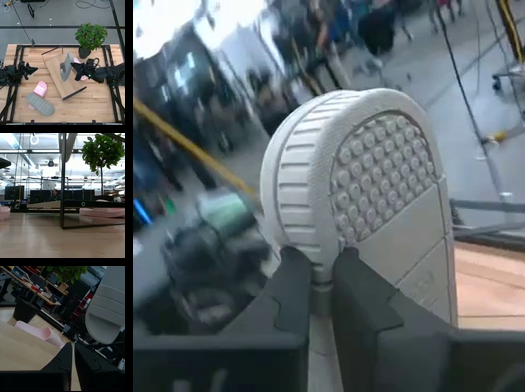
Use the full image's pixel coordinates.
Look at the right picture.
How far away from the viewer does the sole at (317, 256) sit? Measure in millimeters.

98 millimeters

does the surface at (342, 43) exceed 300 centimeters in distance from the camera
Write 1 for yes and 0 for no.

1

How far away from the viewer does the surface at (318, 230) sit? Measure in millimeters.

98 millimeters

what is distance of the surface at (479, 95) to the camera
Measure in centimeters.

347.8 centimeters

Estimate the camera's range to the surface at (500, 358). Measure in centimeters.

3.8 centimeters

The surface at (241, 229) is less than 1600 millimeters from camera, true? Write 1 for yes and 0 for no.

1

